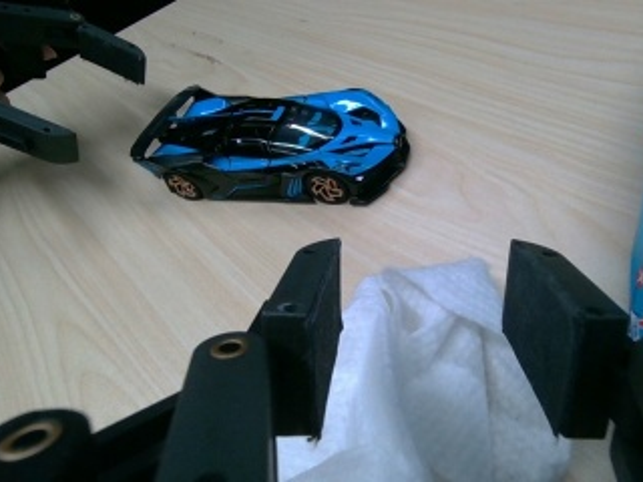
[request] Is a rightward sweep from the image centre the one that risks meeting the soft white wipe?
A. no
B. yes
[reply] B.
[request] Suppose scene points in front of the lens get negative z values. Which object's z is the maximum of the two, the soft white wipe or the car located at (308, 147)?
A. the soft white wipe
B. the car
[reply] A.
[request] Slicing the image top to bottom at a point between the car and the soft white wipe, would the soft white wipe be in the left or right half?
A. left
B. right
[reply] B.
